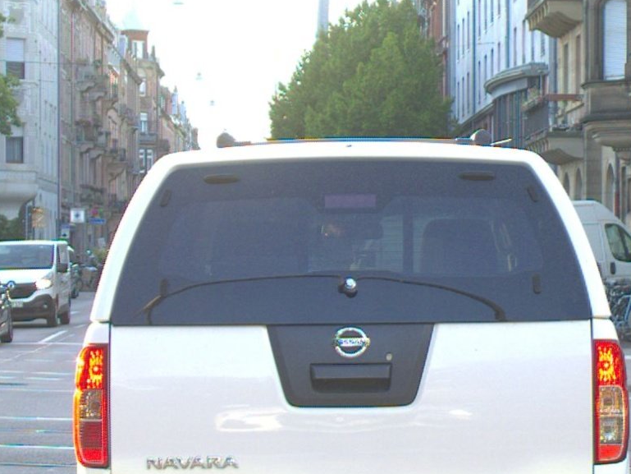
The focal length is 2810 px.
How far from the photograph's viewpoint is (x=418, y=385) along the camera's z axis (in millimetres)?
8363

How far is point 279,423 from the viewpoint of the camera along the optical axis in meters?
8.40

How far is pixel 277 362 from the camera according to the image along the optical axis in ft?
27.6

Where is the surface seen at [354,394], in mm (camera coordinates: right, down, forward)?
(117, 464, 8351)

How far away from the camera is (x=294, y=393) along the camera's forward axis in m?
8.38

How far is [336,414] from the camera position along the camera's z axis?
8367mm

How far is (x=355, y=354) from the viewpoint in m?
8.40

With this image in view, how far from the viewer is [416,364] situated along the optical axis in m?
8.37

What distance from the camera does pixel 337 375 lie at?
8.38 meters

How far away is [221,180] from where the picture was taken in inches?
341

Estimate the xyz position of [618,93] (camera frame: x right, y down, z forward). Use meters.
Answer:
(7.36, -3.46, 68.28)
